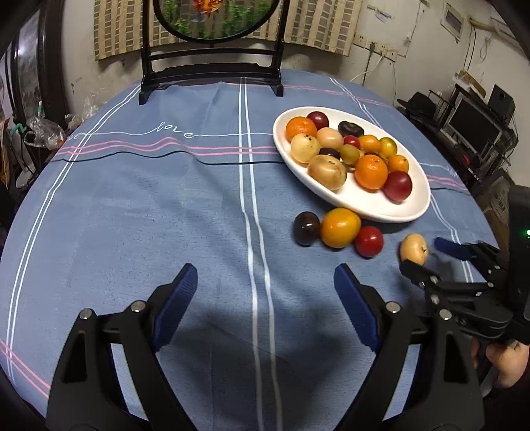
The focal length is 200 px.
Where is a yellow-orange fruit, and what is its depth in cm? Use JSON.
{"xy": [341, 227], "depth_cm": 17.3}
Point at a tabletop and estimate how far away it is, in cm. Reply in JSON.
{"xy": [132, 205], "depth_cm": 18.9}
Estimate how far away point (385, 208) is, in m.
0.23
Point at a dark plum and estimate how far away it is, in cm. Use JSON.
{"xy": [306, 228], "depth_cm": 18.0}
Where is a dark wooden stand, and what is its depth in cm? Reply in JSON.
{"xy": [212, 69], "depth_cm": 41.7}
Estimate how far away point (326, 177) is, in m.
0.21
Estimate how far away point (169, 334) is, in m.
0.07
